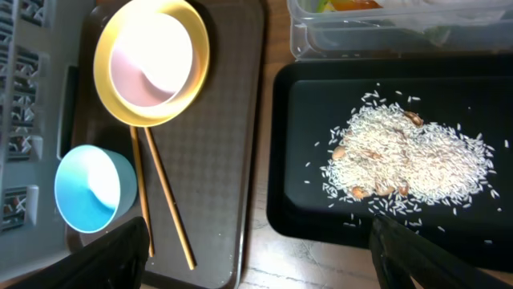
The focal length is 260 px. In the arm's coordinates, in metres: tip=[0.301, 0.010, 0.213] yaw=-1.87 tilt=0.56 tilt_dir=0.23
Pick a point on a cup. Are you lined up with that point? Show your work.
Cup: pixel (94, 177)
Where the gripper would land: (311, 182)
Gap right in the image ≈ -0.328 m
Gap up in the image ≈ -0.004 m
Image right, in the arm's axes = (cos(yaw), sin(yaw)) = (cos(-1.87), sin(-1.87)) = (-0.295, -0.956)
Image up, in the arm's axes = (-sin(yaw), cos(yaw)) = (0.956, -0.295)
Move = gap right * image right + gap up * image up = -0.328 * (-0.295, -0.956) + (-0.004) * (0.956, -0.295) = (0.093, 0.315) m
New position = tip + move = (0.301, 0.010) + (0.093, 0.315) = (0.394, 0.325) m
Distance to move = sqrt(0.093^2 + 0.315^2) = 0.328 m
Lined up (within 0.02 m)? 0.328 >= 0.02, so no
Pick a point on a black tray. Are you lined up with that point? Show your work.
Black tray: pixel (457, 83)
Where the gripper would land: (311, 182)
Gap right in the image ≈ 0.146 m
Gap up in the image ≈ 0.106 m
Image right, in the arm's axes = (cos(yaw), sin(yaw)) = (cos(-1.87), sin(-1.87)) = (-0.295, -0.956)
Image up, in the arm's axes = (-sin(yaw), cos(yaw)) = (0.956, -0.295)
Move = gap right * image right + gap up * image up = 0.146 * (-0.295, -0.956) + 0.106 * (0.956, -0.295) = (0.058, -0.171) m
New position = tip + move = (0.301, 0.010) + (0.058, -0.171) = (0.359, -0.161) m
Distance to move = sqrt(0.058^2 + (-0.171)^2) = 0.181 m
Lined up (within 0.02 m)? 0.181 >= 0.02, so no
